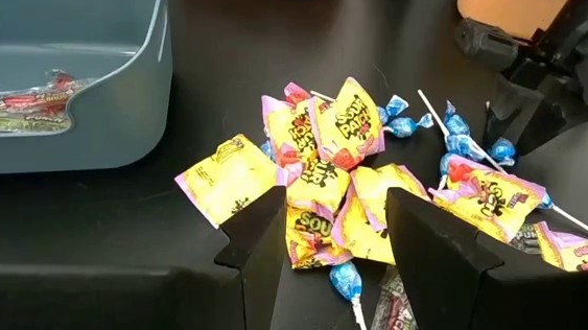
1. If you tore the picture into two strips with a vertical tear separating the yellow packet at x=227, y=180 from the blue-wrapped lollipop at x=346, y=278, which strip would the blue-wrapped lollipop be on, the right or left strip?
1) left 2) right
2)
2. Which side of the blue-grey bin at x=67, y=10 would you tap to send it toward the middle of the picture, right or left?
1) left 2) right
1)
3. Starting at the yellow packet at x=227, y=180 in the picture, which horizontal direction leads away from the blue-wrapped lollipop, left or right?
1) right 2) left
2)
